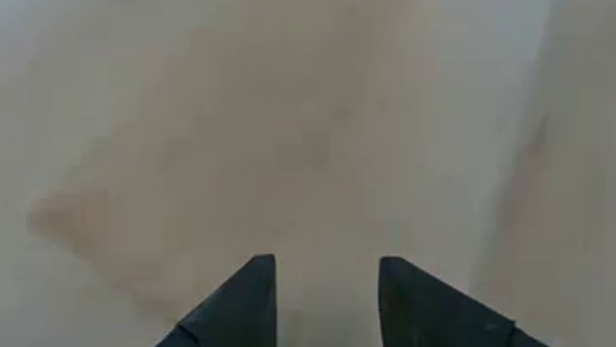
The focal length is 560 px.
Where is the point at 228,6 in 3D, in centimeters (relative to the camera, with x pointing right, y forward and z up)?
(-2.1, 14.5, 4.4)

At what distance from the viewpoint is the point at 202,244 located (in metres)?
0.112

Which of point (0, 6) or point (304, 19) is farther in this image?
point (304, 19)

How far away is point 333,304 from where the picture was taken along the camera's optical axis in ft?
0.376

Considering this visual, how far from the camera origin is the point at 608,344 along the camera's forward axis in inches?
5.18

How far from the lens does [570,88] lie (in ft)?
0.567

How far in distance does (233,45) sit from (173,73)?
0.060 ft

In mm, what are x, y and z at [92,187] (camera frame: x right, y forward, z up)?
(-43, 110, -3)

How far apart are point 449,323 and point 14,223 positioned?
0.259ft

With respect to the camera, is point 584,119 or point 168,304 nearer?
point 168,304

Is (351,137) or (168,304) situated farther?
(351,137)

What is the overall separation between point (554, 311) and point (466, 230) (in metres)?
0.027

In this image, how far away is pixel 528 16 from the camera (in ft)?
0.604

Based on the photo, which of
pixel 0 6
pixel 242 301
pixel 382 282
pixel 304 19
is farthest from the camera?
pixel 304 19

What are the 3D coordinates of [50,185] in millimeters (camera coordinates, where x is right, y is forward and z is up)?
(-51, 107, -2)

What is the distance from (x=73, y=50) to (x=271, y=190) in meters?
0.055

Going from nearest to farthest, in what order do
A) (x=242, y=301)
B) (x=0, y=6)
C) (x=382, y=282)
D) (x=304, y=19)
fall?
(x=242, y=301) < (x=382, y=282) < (x=0, y=6) < (x=304, y=19)

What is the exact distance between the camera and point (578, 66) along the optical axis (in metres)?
0.180

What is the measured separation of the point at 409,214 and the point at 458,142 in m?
0.028

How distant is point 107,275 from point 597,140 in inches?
5.48

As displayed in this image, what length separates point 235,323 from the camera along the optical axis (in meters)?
0.074

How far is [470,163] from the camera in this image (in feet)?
0.476

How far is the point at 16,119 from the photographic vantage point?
0.112 meters
